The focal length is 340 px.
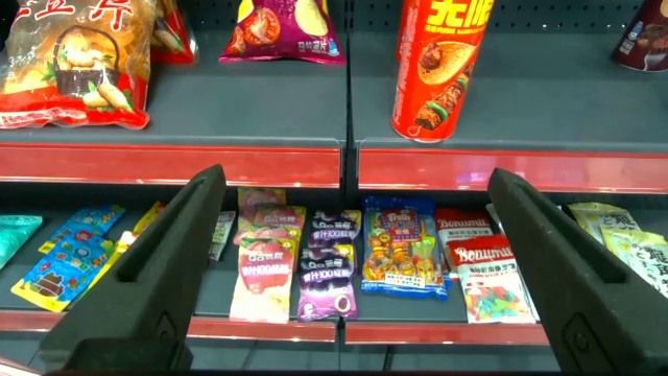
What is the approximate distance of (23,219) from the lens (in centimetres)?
74.0

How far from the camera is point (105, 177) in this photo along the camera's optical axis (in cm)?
33.5

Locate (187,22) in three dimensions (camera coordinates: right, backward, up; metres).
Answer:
(-0.204, -0.456, 0.236)

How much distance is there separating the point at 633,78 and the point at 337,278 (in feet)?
1.74

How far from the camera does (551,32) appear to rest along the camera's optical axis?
1.724 ft

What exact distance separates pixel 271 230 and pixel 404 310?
1.019ft

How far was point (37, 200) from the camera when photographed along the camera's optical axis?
78.2 cm

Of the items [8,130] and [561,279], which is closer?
[561,279]

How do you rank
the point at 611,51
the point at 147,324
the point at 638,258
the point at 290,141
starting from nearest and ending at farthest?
the point at 147,324
the point at 290,141
the point at 611,51
the point at 638,258

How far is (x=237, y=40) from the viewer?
17.15 inches

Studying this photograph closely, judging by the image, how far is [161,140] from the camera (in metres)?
0.32

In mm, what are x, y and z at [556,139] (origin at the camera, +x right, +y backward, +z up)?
(204, -314, 52)

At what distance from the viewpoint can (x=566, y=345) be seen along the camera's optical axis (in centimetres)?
8.4

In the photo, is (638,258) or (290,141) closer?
(290,141)

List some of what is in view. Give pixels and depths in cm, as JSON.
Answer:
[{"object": "candy packets", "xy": [406, 245], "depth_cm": 68.9}]

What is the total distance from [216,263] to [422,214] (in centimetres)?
45.0

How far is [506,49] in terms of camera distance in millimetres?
477

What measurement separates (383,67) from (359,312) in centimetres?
42.6
